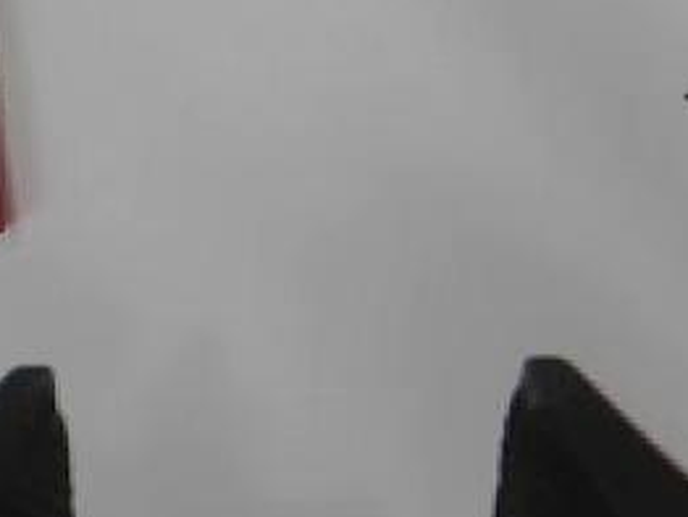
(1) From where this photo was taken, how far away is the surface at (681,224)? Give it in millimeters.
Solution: It's about 298mm away.
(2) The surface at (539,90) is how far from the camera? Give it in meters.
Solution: 0.299m or so.
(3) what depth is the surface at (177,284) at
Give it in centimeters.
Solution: 32.0cm or so.
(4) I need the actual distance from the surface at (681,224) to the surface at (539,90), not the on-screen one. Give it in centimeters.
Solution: Approximately 4.4cm.
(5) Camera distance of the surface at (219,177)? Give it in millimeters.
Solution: The camera is 314mm from the surface at (219,177).
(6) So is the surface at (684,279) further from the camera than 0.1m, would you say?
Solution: yes
